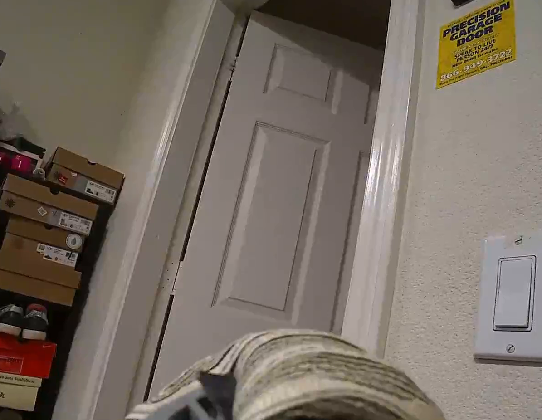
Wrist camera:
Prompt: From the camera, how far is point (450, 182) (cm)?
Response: About 48.3cm.

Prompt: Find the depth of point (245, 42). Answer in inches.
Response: It's roughly 59.0in from the lens.

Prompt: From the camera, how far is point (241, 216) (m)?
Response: Looks like 1.297m.

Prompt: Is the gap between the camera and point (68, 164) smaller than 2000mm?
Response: Yep

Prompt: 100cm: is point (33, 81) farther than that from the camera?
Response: Yep

